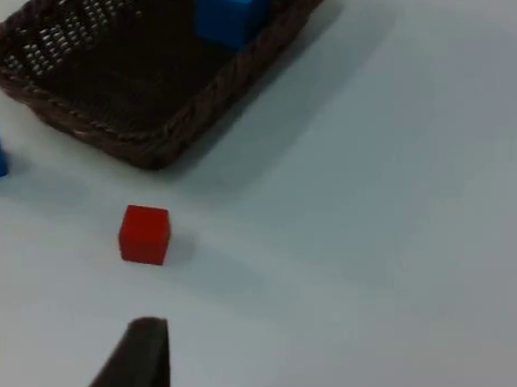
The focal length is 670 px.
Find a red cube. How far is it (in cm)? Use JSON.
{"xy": [145, 231], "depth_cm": 45.1}
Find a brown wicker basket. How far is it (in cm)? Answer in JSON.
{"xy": [103, 55], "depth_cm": 59.9}
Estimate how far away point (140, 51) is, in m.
0.60
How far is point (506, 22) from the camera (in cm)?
63.0
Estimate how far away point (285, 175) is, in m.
0.52
